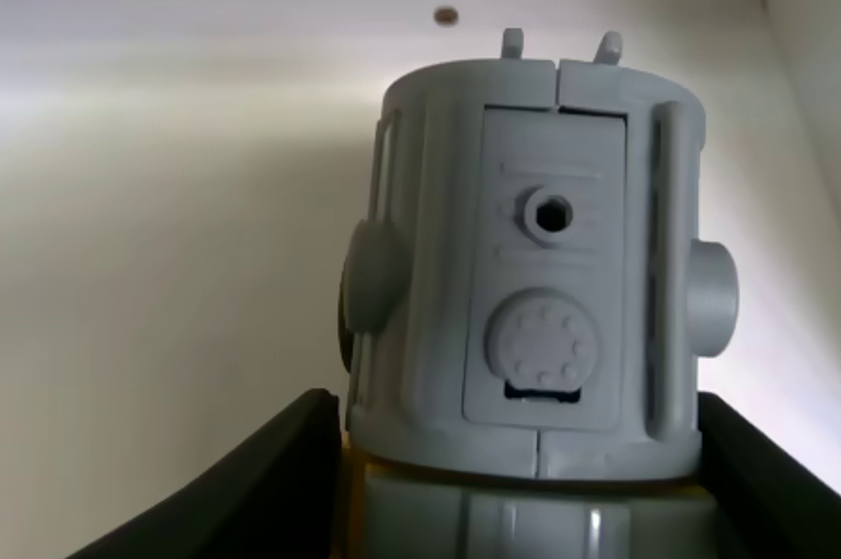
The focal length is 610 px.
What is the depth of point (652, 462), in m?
0.07
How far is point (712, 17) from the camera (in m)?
0.20
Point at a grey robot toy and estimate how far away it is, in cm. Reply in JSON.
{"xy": [532, 304], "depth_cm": 6.7}
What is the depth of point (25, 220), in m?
0.16
